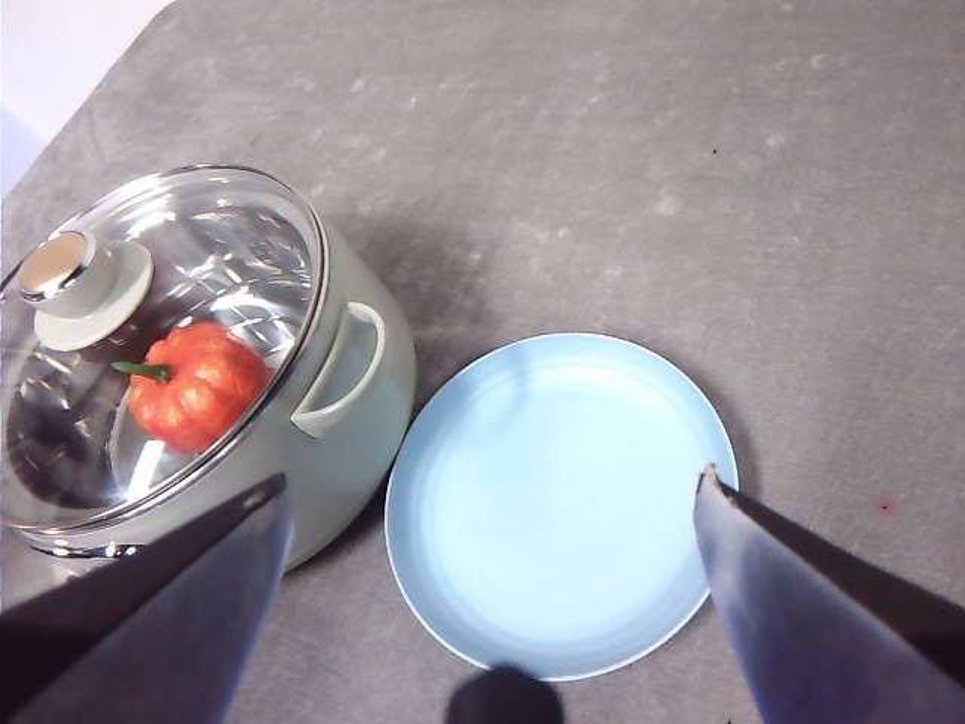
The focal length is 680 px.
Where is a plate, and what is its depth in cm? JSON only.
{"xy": [558, 506], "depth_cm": 39.4}
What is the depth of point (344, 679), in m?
0.387
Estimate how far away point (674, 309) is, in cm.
43.8
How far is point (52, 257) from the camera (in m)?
0.341
